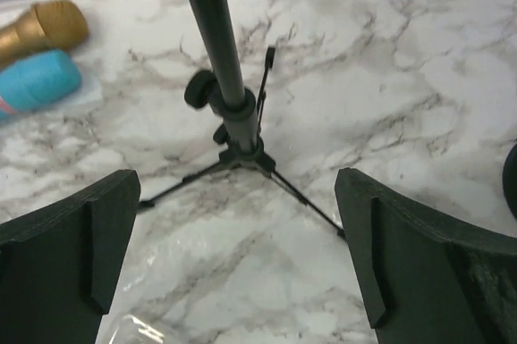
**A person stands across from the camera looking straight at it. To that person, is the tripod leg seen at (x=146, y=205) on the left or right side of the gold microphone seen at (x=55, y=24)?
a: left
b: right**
a

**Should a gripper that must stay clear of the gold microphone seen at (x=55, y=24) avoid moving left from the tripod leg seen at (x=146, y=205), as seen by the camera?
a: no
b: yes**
b

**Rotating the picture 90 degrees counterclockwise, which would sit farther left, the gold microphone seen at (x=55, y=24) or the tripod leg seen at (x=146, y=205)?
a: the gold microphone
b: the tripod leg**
a

